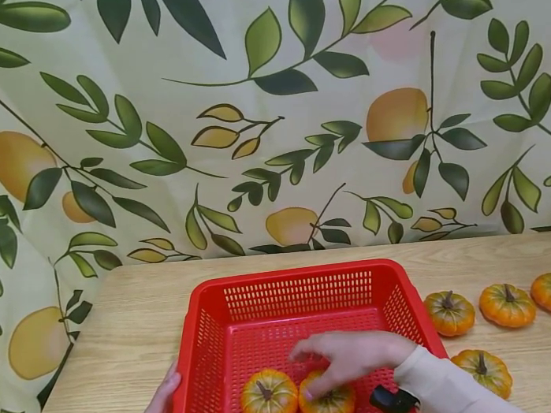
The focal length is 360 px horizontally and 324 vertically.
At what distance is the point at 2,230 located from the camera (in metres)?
0.52

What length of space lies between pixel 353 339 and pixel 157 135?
0.44m

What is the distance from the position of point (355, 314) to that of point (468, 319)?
178mm

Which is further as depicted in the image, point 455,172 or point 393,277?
point 455,172

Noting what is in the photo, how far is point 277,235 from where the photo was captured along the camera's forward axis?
0.75m

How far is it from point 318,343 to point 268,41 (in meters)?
0.44

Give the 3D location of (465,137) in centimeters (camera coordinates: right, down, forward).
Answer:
(32.8, -13.1, 61.3)

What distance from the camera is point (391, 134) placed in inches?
22.44

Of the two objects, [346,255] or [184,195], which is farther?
[346,255]

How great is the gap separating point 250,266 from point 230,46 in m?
0.48

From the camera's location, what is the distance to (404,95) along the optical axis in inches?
20.29

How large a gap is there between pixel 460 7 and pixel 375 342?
0.47 m

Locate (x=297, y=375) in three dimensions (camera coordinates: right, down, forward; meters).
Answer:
(0.034, 0.292, 0.574)

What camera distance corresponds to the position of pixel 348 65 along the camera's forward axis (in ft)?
1.62

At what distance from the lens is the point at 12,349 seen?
54.6 centimetres

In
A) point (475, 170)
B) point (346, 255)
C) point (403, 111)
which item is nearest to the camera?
point (403, 111)

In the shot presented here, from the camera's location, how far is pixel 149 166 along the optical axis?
0.62m

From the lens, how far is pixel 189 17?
0.45 meters

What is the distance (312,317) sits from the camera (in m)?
0.64

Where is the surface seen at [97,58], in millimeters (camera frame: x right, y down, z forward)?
(-237, -218, 492)

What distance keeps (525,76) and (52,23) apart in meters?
0.66

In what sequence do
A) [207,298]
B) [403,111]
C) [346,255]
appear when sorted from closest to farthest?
[403,111] < [207,298] < [346,255]

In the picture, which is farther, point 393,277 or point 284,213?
point 284,213
